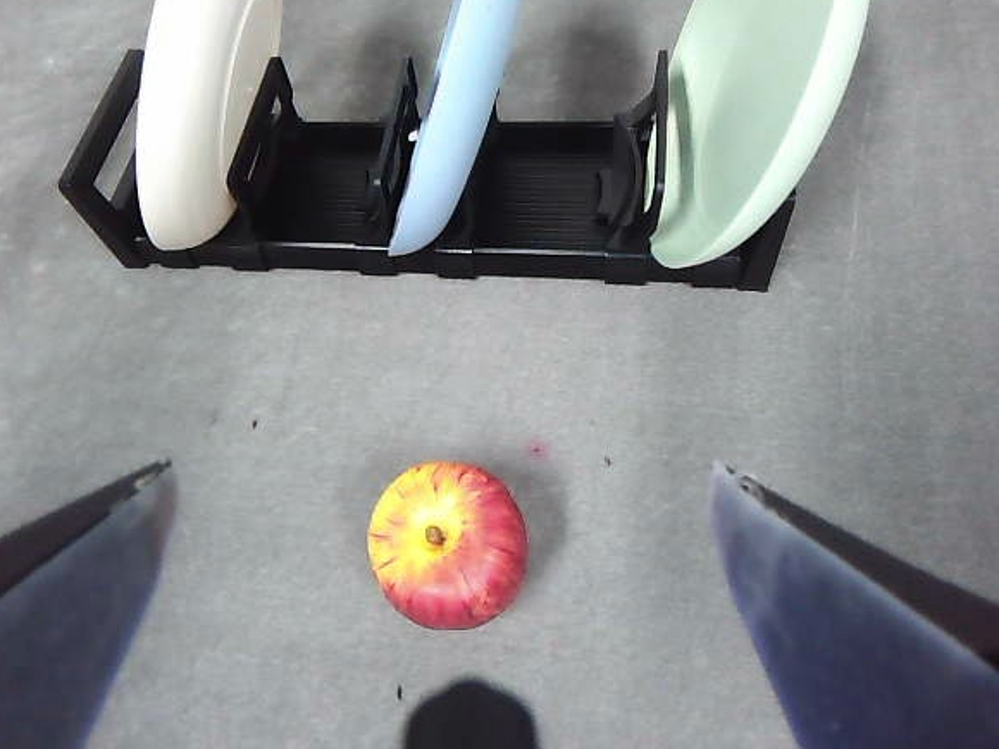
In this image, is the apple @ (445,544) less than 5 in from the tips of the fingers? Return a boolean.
false

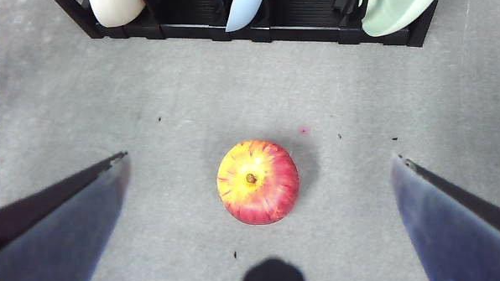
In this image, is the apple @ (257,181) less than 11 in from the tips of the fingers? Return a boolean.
true

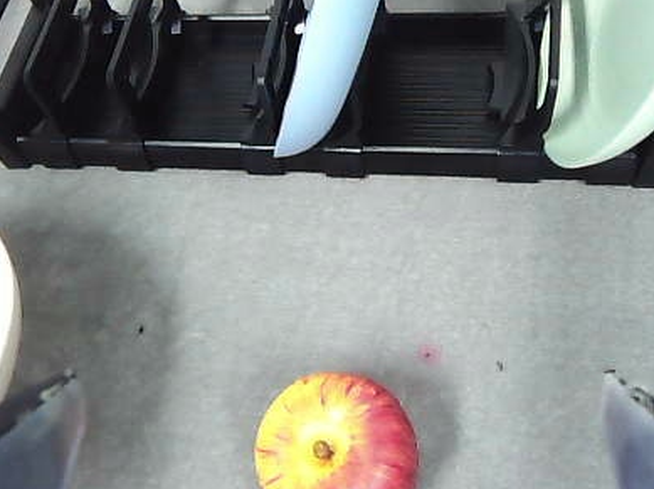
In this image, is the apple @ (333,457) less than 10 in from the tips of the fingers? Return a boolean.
true

